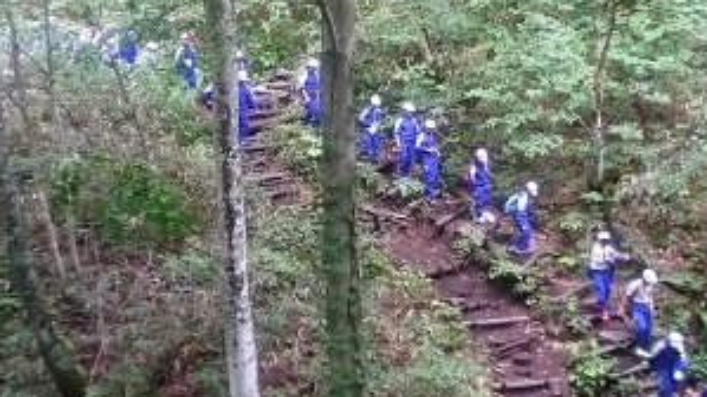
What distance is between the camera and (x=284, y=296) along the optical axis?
36.0 ft

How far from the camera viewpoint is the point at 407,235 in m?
13.8

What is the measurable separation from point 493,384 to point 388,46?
7.47 meters

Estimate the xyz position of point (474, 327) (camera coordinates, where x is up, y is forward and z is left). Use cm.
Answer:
(-162, 1195, -152)

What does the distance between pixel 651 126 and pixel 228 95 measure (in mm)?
8113

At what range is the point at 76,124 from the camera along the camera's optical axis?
44.4ft

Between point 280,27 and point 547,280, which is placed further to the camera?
point 280,27

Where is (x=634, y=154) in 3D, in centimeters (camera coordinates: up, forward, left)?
(63, 1359, -409)

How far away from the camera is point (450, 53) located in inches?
633

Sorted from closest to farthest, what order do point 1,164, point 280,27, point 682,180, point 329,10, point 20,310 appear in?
1. point 329,10
2. point 1,164
3. point 20,310
4. point 682,180
5. point 280,27

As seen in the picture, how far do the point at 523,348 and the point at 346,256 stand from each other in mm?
5744

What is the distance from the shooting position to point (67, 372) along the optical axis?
30.5 ft

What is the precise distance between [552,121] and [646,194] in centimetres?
172

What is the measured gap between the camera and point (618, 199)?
1339 centimetres

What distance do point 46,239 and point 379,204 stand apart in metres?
4.94

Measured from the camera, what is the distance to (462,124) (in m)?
15.1

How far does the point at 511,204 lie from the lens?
41.2 ft

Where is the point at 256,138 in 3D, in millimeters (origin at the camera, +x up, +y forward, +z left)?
(980, 15543, 1552)

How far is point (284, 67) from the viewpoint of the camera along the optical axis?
18401 millimetres

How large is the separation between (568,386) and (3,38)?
922cm

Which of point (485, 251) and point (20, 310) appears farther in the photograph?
point (485, 251)

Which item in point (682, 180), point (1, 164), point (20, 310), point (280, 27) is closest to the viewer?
point (1, 164)

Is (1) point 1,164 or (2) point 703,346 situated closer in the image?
(1) point 1,164
